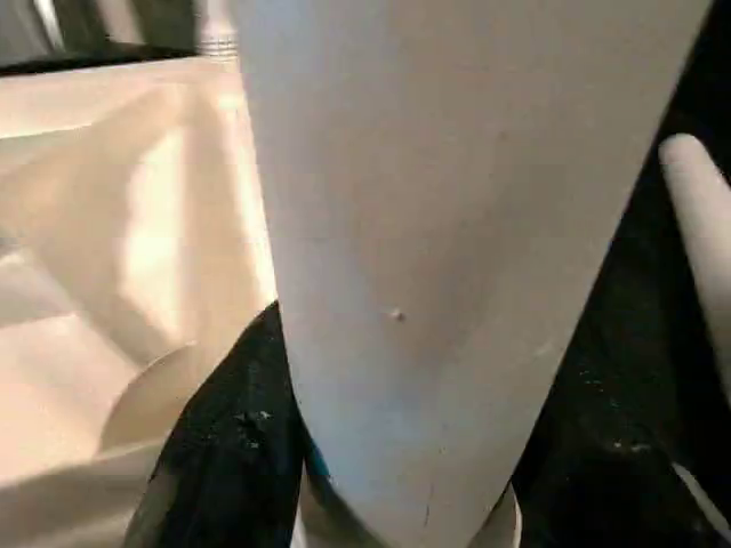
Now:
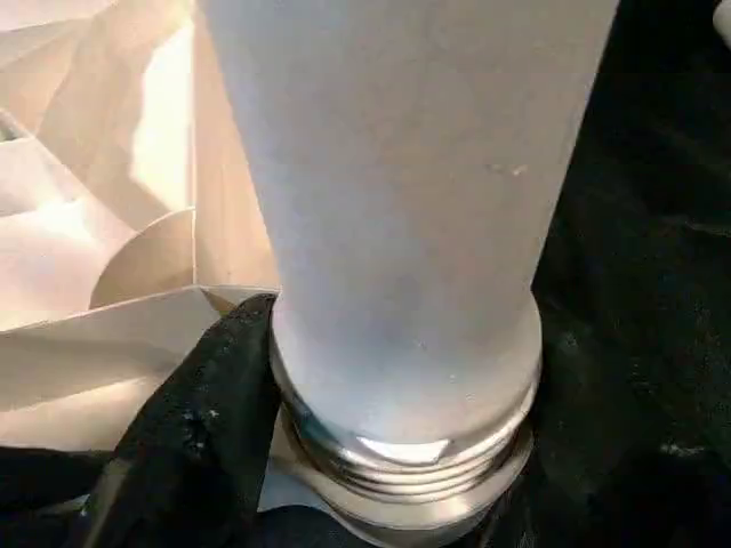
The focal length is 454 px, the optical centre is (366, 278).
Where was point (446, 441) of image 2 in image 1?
out of view
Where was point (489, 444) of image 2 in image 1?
out of view
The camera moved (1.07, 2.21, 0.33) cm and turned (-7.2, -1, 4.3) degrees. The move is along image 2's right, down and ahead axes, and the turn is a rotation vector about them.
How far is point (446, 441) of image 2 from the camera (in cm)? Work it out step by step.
Match in image 1: out of view, so can't triangulate
Depth by eye ≈ 7.6 cm
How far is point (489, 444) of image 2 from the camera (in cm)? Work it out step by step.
Match in image 1: out of view, so can't triangulate
Depth by eye ≈ 7.7 cm
